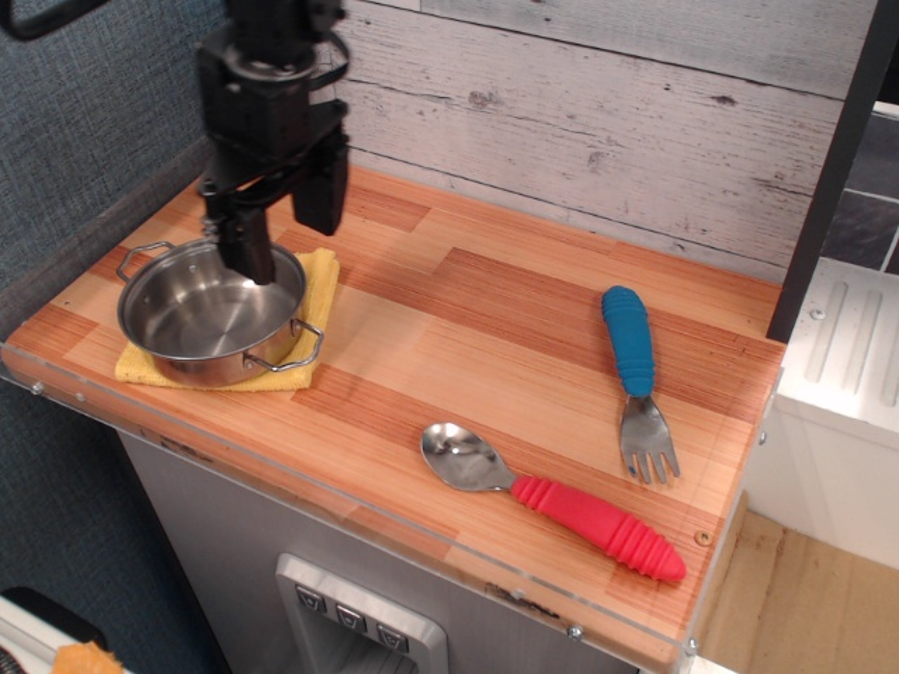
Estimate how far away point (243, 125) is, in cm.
39.8
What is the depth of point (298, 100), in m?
0.394
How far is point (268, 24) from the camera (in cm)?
36.0
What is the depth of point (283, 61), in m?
0.370
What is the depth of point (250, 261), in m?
0.416
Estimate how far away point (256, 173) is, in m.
0.394
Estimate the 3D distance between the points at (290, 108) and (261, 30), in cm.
3.9
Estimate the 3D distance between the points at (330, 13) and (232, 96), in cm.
5.9
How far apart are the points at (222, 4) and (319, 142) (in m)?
0.090
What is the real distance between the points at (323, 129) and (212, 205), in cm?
7.2
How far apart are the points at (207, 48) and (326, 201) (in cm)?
10.4
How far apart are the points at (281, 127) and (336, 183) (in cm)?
6.2
